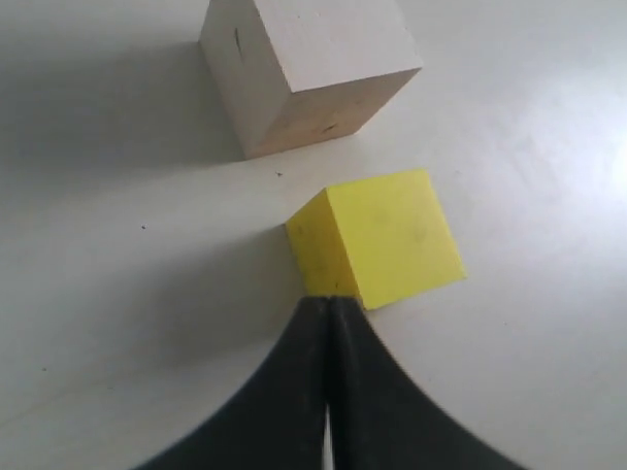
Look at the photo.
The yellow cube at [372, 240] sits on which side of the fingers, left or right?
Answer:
right
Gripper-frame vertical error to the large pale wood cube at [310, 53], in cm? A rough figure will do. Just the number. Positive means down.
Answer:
-5
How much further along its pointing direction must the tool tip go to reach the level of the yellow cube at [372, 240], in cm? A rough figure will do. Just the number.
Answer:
11
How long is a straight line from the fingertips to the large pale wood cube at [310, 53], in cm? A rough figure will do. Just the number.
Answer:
15
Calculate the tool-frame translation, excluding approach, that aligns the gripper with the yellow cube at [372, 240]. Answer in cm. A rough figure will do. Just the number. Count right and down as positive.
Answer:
[2, 3]
